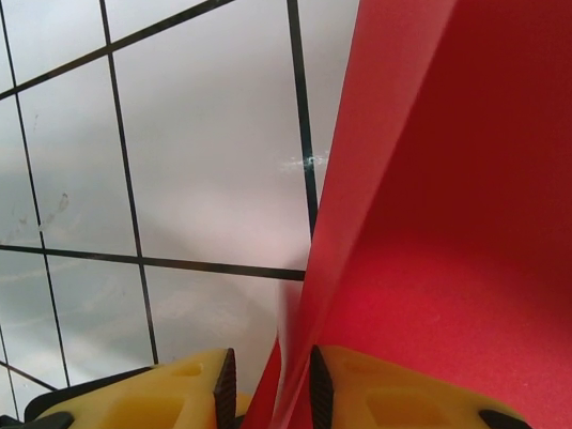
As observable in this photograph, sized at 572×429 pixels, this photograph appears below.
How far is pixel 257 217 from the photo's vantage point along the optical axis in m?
0.157

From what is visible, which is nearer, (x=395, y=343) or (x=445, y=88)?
(x=445, y=88)

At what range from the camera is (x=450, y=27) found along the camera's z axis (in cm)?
10.4

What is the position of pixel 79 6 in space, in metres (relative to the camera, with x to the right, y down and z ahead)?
(-0.100, -0.100, 0.197)

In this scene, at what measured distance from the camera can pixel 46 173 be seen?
24.2 cm

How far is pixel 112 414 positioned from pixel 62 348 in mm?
243

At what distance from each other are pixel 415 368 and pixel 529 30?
93 millimetres

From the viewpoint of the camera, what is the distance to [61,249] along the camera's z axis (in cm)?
24.6

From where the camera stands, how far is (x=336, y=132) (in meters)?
0.132

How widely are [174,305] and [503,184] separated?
14.6 cm

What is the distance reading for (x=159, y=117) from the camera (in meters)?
0.178

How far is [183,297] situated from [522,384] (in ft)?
0.435

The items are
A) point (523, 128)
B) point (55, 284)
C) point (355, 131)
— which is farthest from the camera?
point (55, 284)

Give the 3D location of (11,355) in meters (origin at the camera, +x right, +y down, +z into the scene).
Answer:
(-0.219, 0.112, 0.323)

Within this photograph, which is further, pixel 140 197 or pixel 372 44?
pixel 140 197

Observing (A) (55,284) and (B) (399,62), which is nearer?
(B) (399,62)

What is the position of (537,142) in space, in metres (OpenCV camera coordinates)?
(0.058, -0.017, 0.101)

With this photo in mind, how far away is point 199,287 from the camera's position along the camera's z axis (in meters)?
0.182

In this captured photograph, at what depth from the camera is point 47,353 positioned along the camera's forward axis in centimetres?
28.3

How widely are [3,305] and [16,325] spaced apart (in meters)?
0.022

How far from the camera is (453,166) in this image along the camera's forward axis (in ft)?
0.361

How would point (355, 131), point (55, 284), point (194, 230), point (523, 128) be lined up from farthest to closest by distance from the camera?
point (55, 284)
point (194, 230)
point (355, 131)
point (523, 128)

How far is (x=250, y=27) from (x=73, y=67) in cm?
11.7
